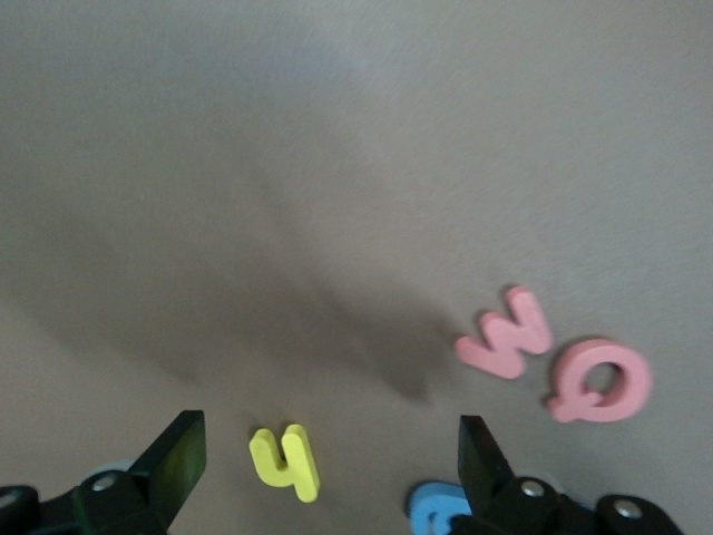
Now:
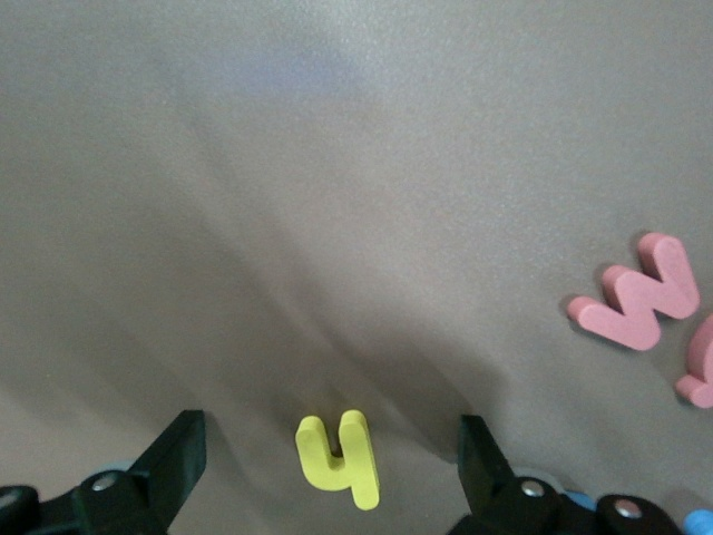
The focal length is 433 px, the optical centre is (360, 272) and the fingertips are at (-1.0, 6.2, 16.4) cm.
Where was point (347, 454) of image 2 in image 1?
[289, 459]
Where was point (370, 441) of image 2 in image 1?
[309, 449]
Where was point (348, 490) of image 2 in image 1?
[291, 487]
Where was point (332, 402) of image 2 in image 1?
[279, 417]
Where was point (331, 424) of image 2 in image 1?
[278, 433]
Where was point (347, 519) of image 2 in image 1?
[291, 510]
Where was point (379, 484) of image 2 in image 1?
[317, 483]
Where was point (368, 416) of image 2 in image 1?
[308, 429]
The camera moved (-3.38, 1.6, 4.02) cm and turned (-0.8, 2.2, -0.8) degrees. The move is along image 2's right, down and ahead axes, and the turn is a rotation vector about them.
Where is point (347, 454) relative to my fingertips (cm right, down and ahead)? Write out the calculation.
Same point in image 1: (289, 459)
Lens distortion: small
Corrected for the turn = (289, 459) rotated by (0.8, -2.2, 0.8) degrees = (270, 452)
Shift in x = 270 - 347 = -77 px
Pixels from centre = 270 - 360 = -90 px
Depth = (focal length * move right - pixels from centre * move ahead) / shift = (433 * (-3.38) - (-90) * 4.02) / (-77) = (-1463.54 - (-361.8)) / (-77) = -1101.74 / (-77) = 14.3 cm
Right of the camera = (x - centre x) * depth / focal length = (347 - 360) * 14.3 / 433 = -0.4 cm
Down from the camera = (y - centre y) * depth / focal length = (454 - 272) * 14.3 / 433 = 6.0 cm
Offset = (right, down, depth) - fingertips = (-0.4, 6.0, 14.3) - (-1.0, 6.2, 16.4) = (0.6, -0.2, -2.1) cm
Between the fingers? yes
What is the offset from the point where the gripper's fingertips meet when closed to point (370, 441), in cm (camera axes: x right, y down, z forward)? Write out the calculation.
Same point in image 1: (309, 449)
Lens distortion: small
Corrected for the turn = (309, 449) rotated by (0.8, -2.2, 0.8) degrees = (290, 442)
Shift in x = 290 - 370 = -80 px
Pixels from centre = 290 - 360 = -70 px
Depth = (focal length * move right - pixels from centre * move ahead) / shift = (433 * (-3.38) - (-70) * 4.02) / (-80) = (-1463.54 - (-281.4)) / (-80) = -1182.14 / (-80) = 14.8 cm
Right of the camera = (x - centre x) * depth / focal length = (370 - 360) * 14.8 / 433 = 0.3 cm
Down from the camera = (y - centre y) * depth / focal length = (441 - 272) * 14.8 / 433 = 5.8 cm
Offset = (right, down, depth) - fingertips = (0.3, 5.8, 14.8) - (-1.0, 6.2, 16.4) = (1.3, -0.4, -1.6) cm
Between the fingers? yes
